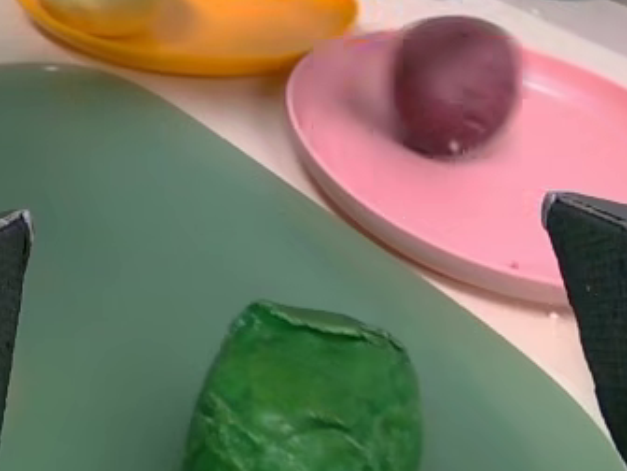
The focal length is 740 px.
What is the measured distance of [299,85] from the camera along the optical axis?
0.336 meters

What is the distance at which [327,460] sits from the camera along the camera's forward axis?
15.4cm

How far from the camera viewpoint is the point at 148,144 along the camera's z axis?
0.302 meters

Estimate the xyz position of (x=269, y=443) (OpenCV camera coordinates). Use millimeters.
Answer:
(-9, 42, 153)

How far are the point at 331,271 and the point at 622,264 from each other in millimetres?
179

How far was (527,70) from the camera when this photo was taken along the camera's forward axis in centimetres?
40.1

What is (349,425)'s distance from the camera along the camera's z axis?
158 millimetres

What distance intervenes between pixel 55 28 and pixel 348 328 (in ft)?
0.800

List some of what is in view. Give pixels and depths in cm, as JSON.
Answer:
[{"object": "green fruit", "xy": [301, 436], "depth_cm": 15.4}]

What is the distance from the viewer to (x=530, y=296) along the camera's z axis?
0.878 ft

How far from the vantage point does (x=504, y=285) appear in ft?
0.870

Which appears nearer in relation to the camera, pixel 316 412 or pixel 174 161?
pixel 316 412

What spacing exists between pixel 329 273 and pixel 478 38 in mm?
127

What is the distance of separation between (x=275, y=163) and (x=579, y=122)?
164 millimetres

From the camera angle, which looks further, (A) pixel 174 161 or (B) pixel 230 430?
(A) pixel 174 161

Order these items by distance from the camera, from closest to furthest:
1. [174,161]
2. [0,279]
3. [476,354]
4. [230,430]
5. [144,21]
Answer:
1. [0,279]
2. [230,430]
3. [476,354]
4. [174,161]
5. [144,21]

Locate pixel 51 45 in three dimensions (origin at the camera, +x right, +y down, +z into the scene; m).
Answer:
(-0.132, -0.096, 0.357)

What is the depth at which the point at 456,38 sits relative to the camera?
1.040 feet
